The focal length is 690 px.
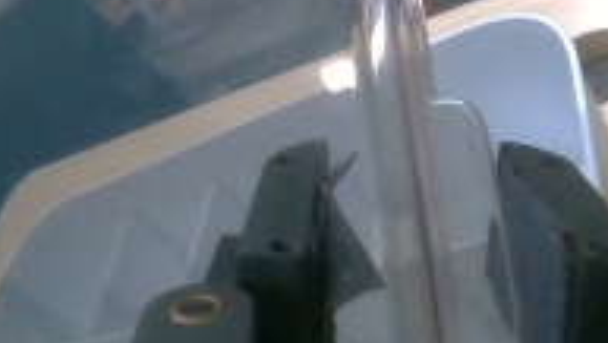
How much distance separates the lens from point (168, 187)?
0.634 feet

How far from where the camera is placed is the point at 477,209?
0.349 ft

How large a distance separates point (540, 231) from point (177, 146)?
12.9cm

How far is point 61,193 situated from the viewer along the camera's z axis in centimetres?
22.2

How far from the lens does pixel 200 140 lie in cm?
18.9

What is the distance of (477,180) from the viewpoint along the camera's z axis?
109mm

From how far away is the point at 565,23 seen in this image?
333 millimetres

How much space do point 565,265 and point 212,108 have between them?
130 millimetres

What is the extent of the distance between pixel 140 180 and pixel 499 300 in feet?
0.426

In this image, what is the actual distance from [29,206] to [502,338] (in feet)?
0.596

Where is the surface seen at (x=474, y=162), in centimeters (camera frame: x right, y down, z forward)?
(2.8, -0.2, 11.0)

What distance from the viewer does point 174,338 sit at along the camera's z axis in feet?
0.216

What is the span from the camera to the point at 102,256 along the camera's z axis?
0.203 metres

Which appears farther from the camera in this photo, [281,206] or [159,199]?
[159,199]

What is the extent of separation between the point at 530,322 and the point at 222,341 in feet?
0.135

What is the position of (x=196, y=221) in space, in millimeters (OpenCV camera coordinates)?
(-28, 13, 183)

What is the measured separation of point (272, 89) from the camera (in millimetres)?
176

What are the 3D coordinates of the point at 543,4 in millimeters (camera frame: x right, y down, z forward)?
(126, -88, 350)

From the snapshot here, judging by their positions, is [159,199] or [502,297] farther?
[159,199]

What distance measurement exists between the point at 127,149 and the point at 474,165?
126mm
